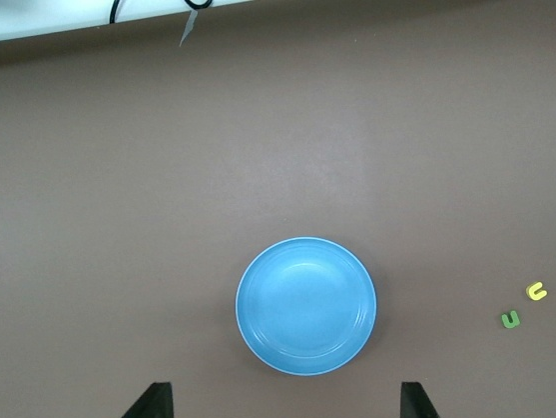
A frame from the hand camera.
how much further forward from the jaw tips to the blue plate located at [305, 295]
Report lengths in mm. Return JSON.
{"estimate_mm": 396}

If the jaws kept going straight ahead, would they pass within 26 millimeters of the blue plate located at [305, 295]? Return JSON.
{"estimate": false}

